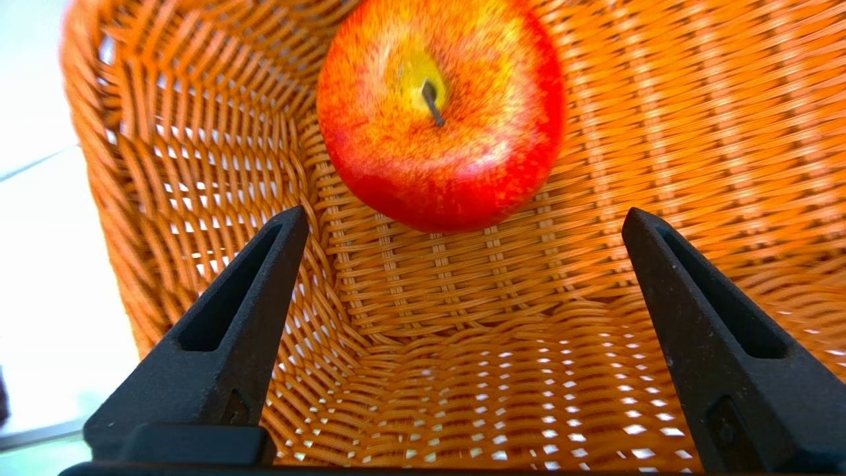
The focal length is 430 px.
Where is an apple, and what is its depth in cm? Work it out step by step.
Position in the image: (441, 113)
Edges: (318, 116), (564, 116)
Size in the image = 564 − 318 = 246 px
Actual size ≈ 7.9 cm
Distance from the camera = focal length × actual size / size in the image = 430 × 7.9 / 246 = 13.8 cm
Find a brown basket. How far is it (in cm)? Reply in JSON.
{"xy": [471, 359], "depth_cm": 17.1}
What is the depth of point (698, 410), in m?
0.084
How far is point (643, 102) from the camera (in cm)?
17.1
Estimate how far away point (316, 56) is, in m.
0.189
